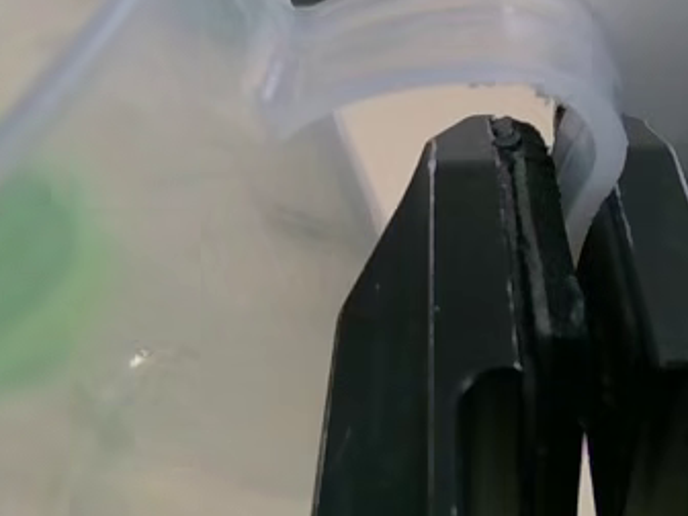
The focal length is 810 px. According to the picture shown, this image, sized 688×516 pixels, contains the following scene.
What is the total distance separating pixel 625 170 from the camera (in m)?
0.07

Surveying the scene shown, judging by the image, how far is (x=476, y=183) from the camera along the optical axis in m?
0.07

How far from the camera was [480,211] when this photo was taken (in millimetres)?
66

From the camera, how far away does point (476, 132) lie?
0.243ft

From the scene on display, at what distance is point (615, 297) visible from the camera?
60 millimetres

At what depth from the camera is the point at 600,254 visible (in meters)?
0.06

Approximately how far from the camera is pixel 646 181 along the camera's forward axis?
66 millimetres

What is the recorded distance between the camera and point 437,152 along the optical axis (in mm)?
71
